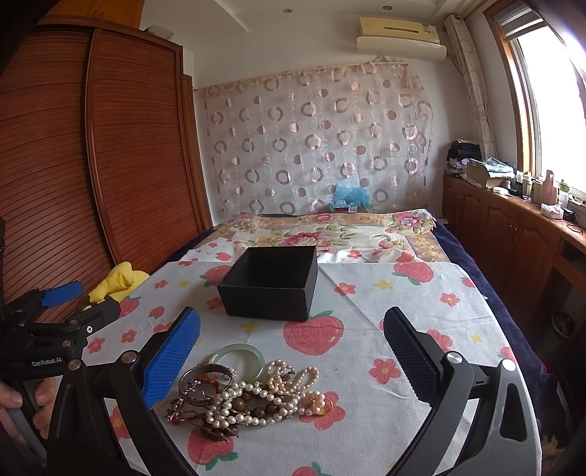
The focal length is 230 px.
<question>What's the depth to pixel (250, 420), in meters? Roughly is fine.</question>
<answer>Its depth is about 0.16m.</answer>
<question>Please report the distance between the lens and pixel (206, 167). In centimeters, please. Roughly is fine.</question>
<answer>Looks like 224cm.</answer>
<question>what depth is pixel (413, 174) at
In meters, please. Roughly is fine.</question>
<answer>It's 1.84m away.</answer>
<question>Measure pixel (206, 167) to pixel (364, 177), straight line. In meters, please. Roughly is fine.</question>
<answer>About 1.65m.</answer>
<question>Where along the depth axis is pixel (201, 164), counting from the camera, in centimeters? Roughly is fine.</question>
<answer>It's about 223cm away.</answer>
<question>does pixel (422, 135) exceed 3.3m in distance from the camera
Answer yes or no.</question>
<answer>No</answer>
